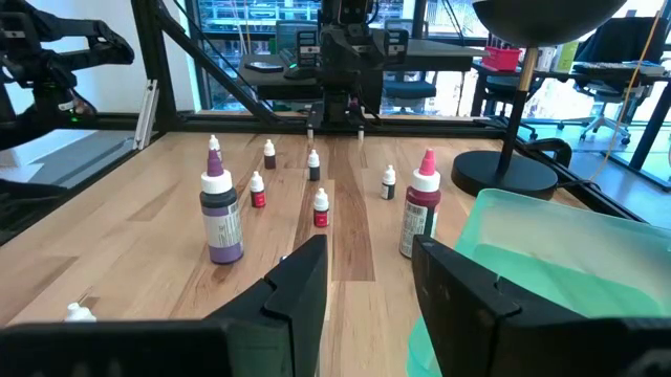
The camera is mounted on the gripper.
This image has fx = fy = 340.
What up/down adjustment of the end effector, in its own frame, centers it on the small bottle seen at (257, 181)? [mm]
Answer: down 90 millimeters
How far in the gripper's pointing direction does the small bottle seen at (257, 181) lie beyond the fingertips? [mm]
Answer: 322 millimeters
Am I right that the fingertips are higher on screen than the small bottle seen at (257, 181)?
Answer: no
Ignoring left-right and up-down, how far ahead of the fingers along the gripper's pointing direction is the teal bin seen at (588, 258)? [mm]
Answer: 206 millimeters
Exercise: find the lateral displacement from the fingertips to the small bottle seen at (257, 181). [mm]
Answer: left 120 millimeters
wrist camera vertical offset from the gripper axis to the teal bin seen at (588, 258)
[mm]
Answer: down 133 millimeters
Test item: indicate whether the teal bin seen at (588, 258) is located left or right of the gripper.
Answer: right
